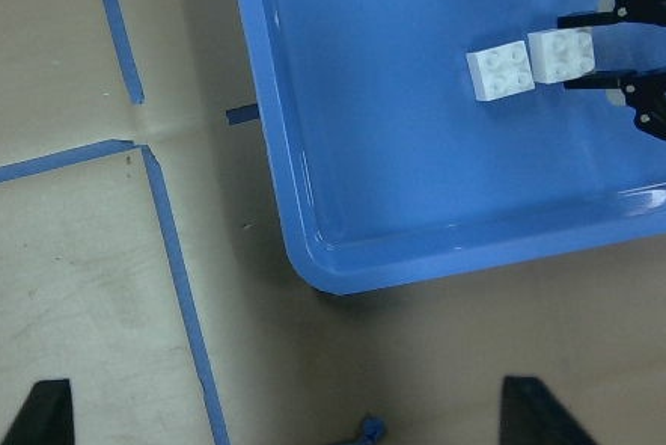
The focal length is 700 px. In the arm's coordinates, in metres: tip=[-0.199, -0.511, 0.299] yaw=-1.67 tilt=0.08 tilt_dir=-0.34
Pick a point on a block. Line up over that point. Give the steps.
Block: pixel (501, 74)
Going straight down, the gripper lands at: (249, 205)
Gap right in the image: about 0.161 m
Gap up in the image: about 0.083 m
Image right, in the arm's axes = (cos(yaw), sin(yaw)) = (cos(-1.67), sin(-1.67)) = (-0.099, -0.995)
Image up, in the arm's axes = (-sin(yaw), cos(yaw)) = (0.995, -0.099)
Move = gap right * image right + gap up * image up = 0.161 * (-0.099, -0.995) + 0.083 * (0.995, -0.099) = (0.067, -0.168) m
New position = tip + move = (-0.199, -0.511) + (0.067, -0.168) = (-0.132, -0.679) m
Length of the move = sqrt(0.067^2 + (-0.168)^2) = 0.181 m
Lined up before the move (within 0.02 m)? 0.181 >= 0.02, so no
